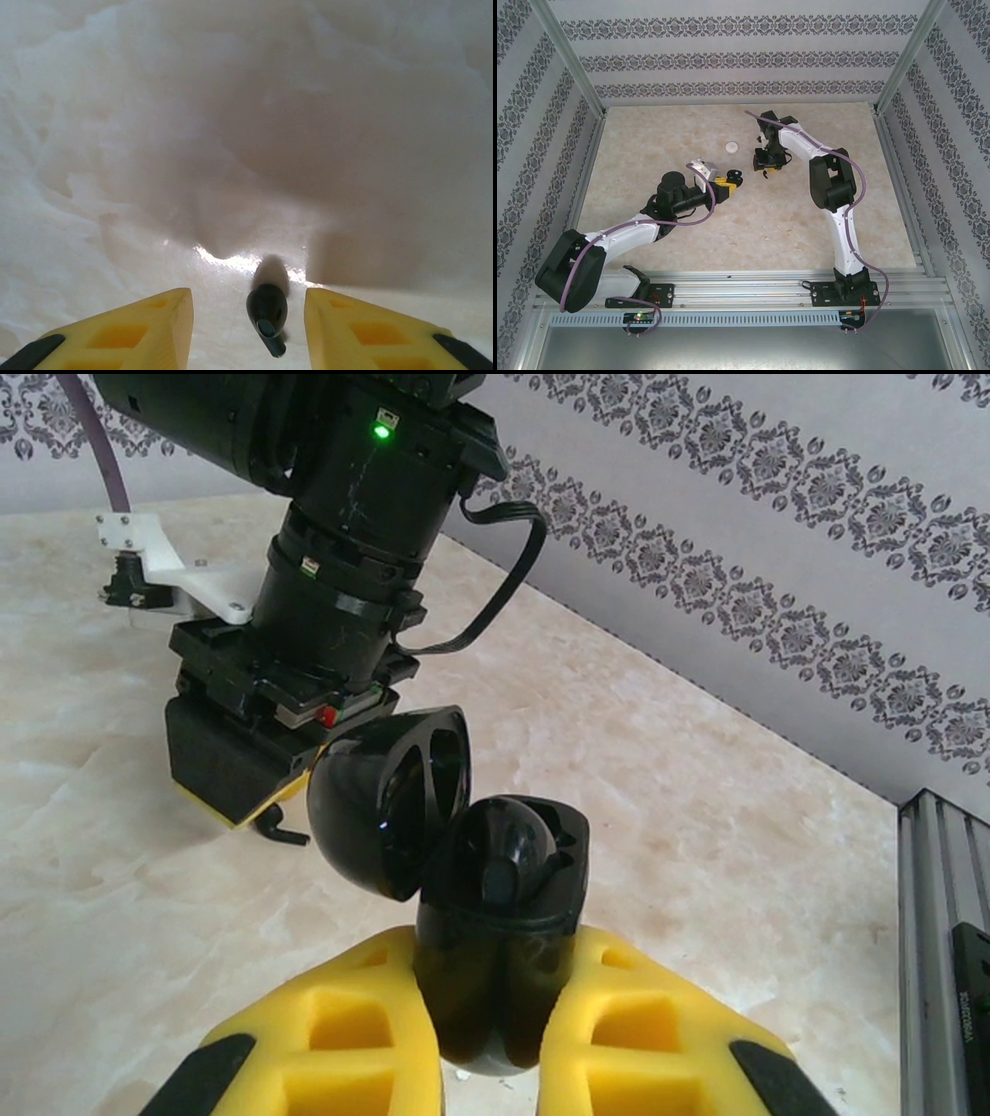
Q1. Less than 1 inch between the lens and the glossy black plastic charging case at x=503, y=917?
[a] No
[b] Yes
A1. a

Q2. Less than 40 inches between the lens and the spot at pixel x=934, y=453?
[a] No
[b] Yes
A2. b

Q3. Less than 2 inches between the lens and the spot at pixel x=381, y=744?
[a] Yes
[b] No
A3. b

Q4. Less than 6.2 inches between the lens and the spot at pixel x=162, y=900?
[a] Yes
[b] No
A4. b

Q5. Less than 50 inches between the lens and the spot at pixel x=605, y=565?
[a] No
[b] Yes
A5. b

